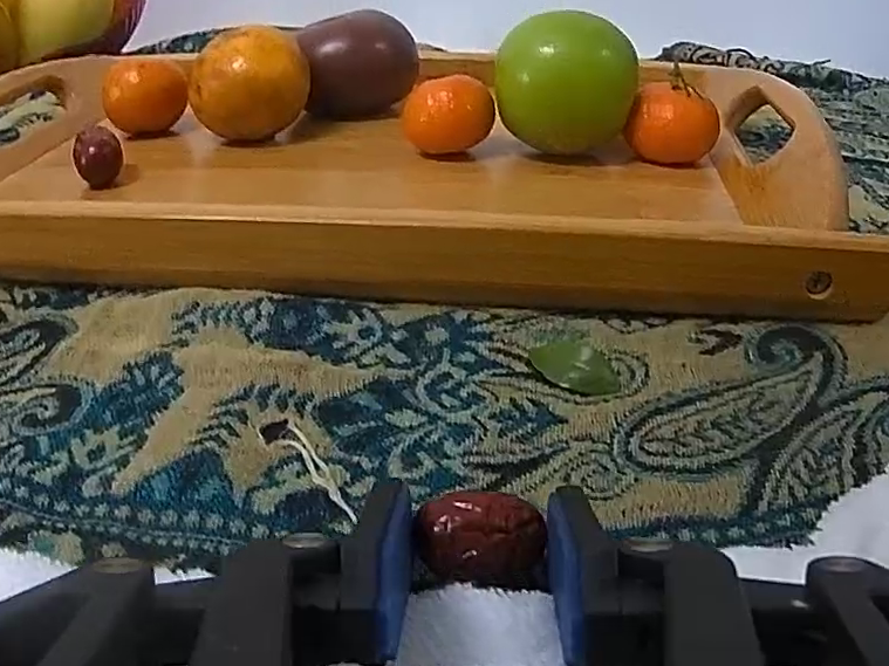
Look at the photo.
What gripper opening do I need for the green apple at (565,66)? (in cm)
5.5 cm.

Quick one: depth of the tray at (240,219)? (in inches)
9.5 in.

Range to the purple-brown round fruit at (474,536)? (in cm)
12.4 cm.

